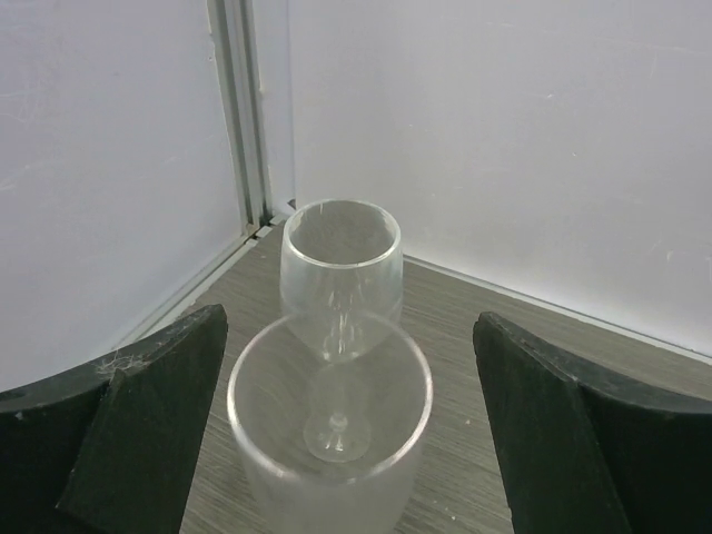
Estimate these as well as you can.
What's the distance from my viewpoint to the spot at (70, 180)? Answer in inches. 13.1in
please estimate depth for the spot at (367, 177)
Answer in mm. 469mm
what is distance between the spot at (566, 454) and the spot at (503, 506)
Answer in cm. 24.4cm
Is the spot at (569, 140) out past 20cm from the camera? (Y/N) Y
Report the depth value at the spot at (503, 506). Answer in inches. 11.4in
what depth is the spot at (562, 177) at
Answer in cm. 37.7cm
